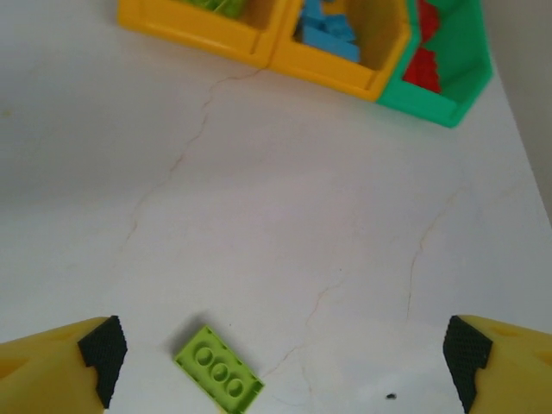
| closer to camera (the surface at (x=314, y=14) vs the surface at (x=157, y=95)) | The surface at (x=157, y=95) |
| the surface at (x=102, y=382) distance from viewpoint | 8.5 cm |
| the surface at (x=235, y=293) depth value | 26.5 cm |
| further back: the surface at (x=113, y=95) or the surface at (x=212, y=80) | The surface at (x=212, y=80) |
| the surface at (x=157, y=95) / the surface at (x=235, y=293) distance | 17.1 cm |
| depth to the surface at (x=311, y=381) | 27.5 cm |
